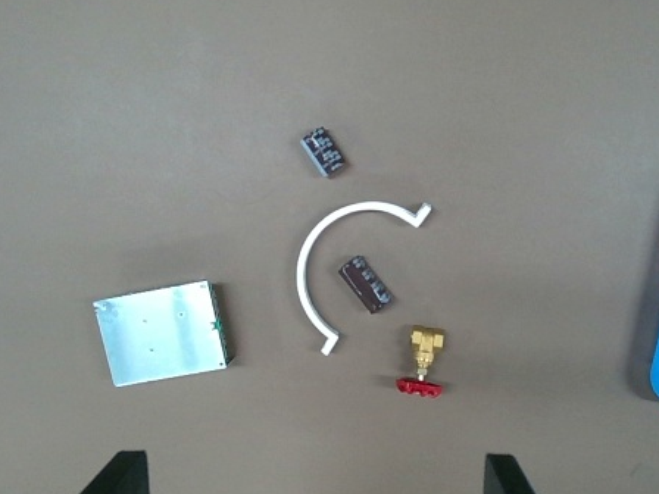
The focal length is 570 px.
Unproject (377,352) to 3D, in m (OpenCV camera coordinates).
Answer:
(0.055, 0.120, 0.646)

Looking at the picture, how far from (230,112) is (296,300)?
8.67 inches

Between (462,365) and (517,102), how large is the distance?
0.974ft

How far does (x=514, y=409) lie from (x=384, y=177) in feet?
0.999

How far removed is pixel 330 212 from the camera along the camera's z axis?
637mm

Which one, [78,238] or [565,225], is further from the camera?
[78,238]

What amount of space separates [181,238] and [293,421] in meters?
0.246

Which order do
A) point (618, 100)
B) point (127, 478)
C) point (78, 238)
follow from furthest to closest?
point (78, 238) → point (618, 100) → point (127, 478)

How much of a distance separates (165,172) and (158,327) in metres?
0.171

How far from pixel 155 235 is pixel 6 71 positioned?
24.2 centimetres

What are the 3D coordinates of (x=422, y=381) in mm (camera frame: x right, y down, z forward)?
(104, 149, 622)

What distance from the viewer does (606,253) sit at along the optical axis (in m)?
0.618

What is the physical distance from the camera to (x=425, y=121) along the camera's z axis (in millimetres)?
621

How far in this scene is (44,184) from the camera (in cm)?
65.5

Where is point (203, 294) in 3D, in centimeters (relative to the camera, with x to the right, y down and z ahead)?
(-13.5, 5.2, 61.8)

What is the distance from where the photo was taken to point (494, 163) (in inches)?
24.37

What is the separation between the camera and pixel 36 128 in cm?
65.0

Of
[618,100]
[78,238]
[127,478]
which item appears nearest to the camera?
[127,478]

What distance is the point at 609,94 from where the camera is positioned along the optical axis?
1.982ft

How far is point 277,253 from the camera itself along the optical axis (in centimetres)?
64.5

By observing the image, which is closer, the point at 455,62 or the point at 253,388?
the point at 455,62

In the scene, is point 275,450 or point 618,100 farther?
point 275,450

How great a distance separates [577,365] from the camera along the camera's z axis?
24.83 inches
